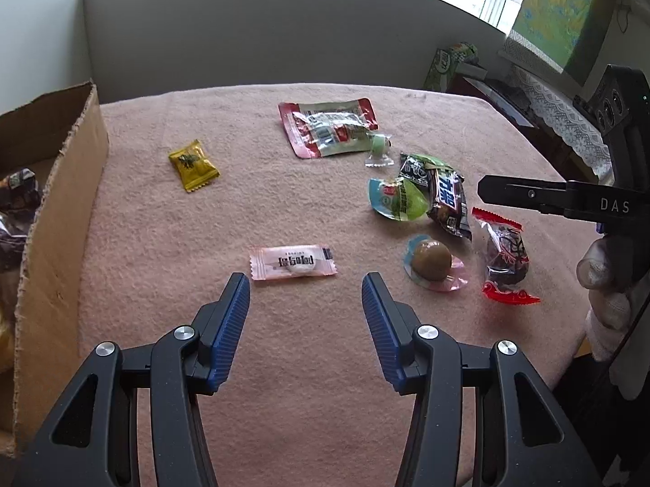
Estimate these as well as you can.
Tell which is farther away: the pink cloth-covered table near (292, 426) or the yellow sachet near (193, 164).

The yellow sachet

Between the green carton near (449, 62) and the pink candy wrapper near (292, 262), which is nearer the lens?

The pink candy wrapper

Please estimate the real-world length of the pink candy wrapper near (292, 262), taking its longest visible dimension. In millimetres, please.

50 mm

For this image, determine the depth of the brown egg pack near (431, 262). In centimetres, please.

16.4 cm

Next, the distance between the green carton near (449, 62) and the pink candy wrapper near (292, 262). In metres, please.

0.974 m

